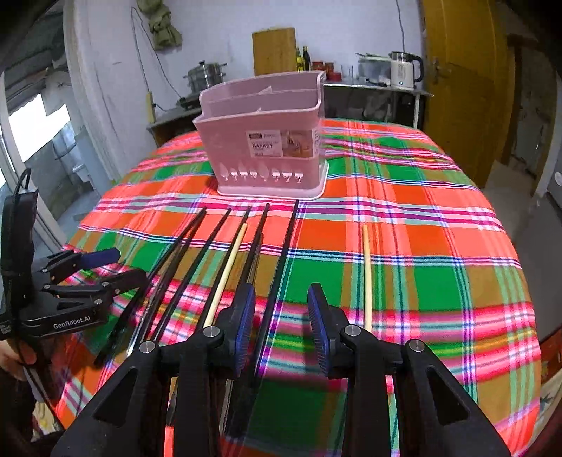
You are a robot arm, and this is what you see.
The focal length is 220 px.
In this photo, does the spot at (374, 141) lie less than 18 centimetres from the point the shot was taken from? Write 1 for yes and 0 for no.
0
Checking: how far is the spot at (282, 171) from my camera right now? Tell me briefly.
It's 24.2 centimetres away.
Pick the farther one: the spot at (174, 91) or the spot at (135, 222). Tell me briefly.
The spot at (174, 91) is farther.
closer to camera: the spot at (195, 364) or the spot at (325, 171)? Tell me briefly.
The spot at (195, 364), I think.
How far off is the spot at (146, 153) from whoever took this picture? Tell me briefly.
The camera is 122.9 centimetres from the spot at (146, 153).
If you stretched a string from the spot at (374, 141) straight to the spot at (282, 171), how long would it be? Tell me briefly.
Roughly 22.1 centimetres in a straight line.
